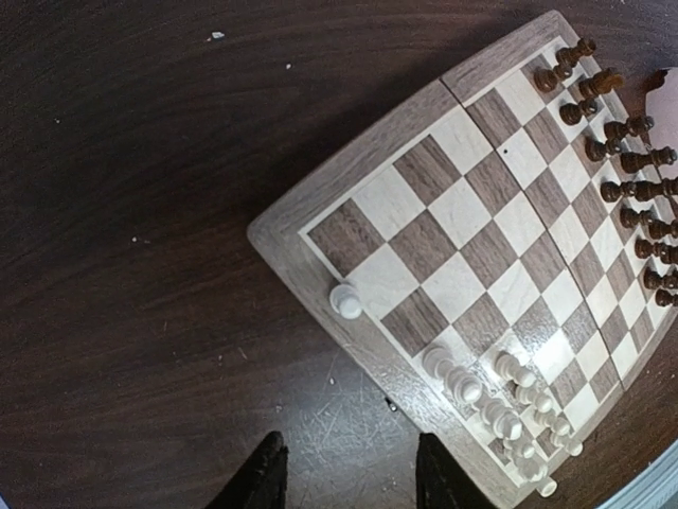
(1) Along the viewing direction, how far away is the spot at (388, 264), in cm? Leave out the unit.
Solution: 19.1
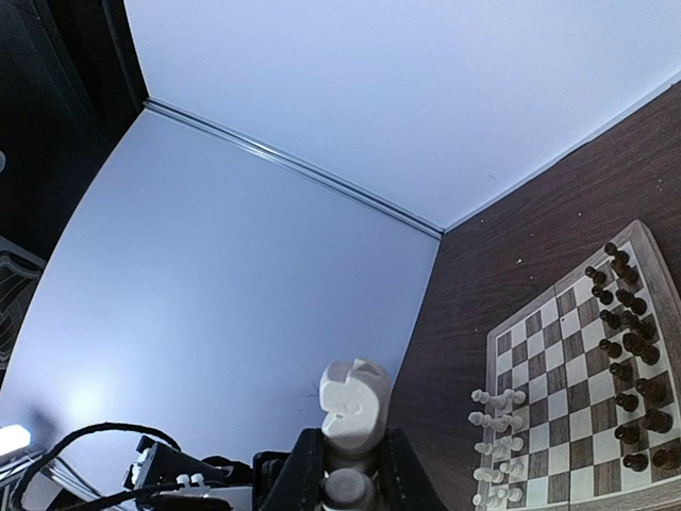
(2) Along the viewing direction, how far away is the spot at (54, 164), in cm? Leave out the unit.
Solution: 236.8
